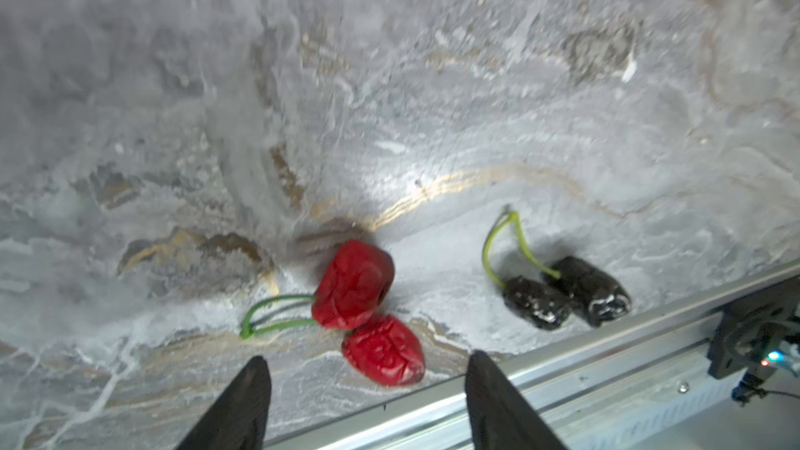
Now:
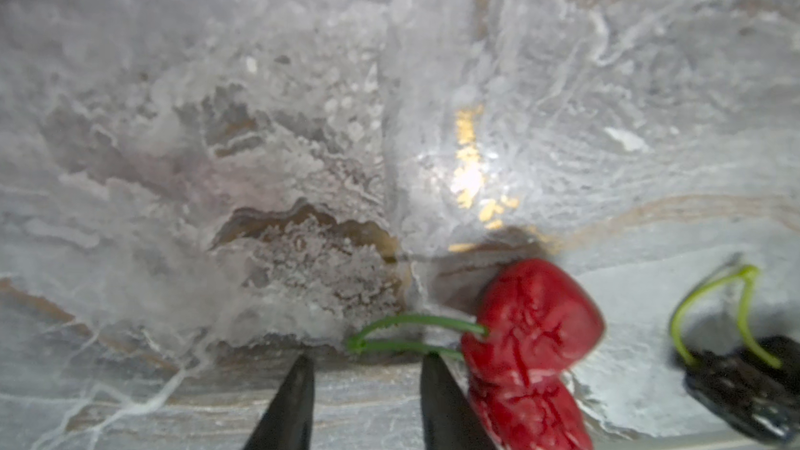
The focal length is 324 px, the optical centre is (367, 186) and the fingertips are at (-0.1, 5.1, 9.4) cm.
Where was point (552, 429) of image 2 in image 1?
[390, 353]
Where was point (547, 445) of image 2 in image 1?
[387, 365]
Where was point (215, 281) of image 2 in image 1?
[125, 298]
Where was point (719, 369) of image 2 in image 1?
[514, 287]
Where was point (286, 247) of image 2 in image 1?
[174, 263]
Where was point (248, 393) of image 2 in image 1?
[173, 383]
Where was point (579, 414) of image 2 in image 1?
[413, 340]
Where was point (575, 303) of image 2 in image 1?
[369, 263]
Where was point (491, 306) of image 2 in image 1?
[322, 278]
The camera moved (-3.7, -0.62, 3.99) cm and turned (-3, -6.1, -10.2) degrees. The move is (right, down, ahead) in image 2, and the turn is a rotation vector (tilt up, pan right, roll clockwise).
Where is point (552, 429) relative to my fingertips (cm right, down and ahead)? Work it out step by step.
Match in image 1: (390, 353)
Lens distortion: small
Without the rotation = (390, 353) rotated by (3, 6.1, 10.2) degrees = (396, 338)
Parallax in x = 396 - 552 = -156 px
Pixels from centre = 396 - 367 = 29 px
Depth = (focal length * move right - pixels from centre * move ahead) / parallax = (324 * (-3.7) - 29 * 3.99) / (-156) = (-1198.8 - 115.71) / (-156) = -1314.51 / (-156) = 8.4 cm
Right of the camera ≈ 4.9 cm
Down from the camera ≈ 5.9 cm
Offset = (right, down, depth) - fingertips = (4.9, 5.9, 8.4) - (-0.1, 5.1, 9.4) = (5.0, 0.8, -1.0) cm
Between the fingers? maybe
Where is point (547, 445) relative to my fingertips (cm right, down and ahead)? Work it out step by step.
Match in image 1: (387, 365)
Lens distortion: small
Without the rotation = (387, 365) rotated by (3, 6.1, 10.2) degrees = (391, 348)
Parallax in x = 391 - 547 = -156 px
Pixels from centre = 391 - 367 = 24 px
Depth = (focal length * move right - pixels from centre * move ahead) / parallax = (324 * (-3.7) - 24 * 3.99) / (-156) = (-1198.8 - 95.76) / (-156) = -1294.56 / (-156) = 8.3 cm
Right of the camera ≈ 4.7 cm
Down from the camera ≈ 6.2 cm
Offset = (right, down, depth) - fingertips = (4.7, 6.2, 8.3) - (-0.1, 5.1, 9.4) = (4.8, 1.1, -1.1) cm
Between the fingers? maybe
